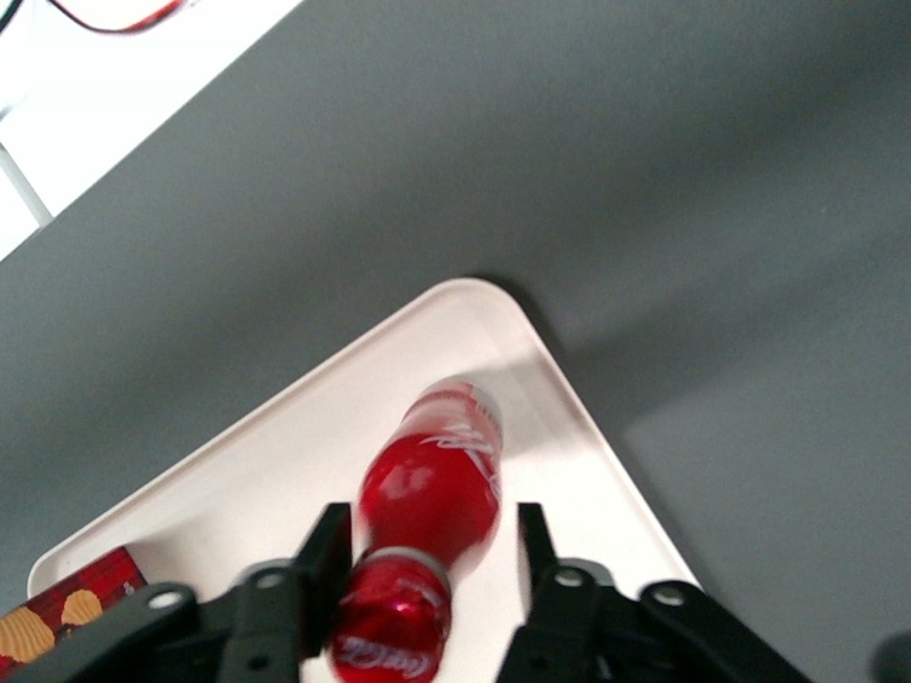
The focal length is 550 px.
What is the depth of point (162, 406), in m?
0.32
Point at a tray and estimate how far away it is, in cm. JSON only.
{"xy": [235, 505], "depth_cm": 32.4}
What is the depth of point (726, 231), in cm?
27.0
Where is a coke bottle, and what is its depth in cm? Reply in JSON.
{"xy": [429, 501], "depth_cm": 15.5}
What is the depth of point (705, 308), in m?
0.28
